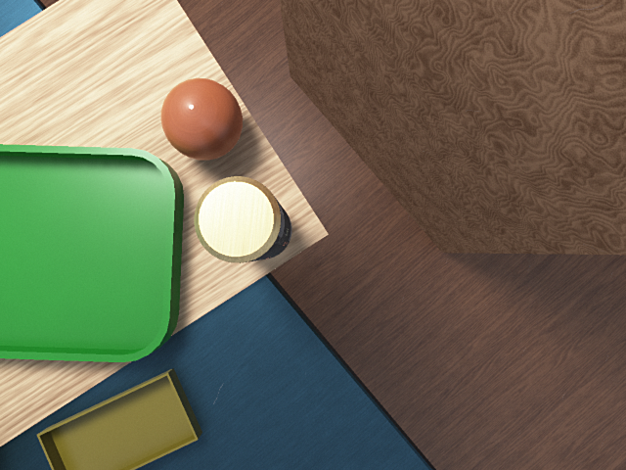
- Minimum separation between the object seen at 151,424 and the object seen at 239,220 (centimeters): 12.2
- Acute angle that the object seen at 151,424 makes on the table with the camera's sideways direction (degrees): 25
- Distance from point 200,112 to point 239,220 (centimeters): 11.9
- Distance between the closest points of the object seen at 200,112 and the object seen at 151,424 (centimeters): 18.6
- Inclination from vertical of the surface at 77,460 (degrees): 90
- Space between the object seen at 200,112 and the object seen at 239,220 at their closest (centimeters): 4.3
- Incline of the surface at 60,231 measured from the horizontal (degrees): 0
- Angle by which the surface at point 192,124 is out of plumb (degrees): 67
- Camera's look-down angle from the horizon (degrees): 88
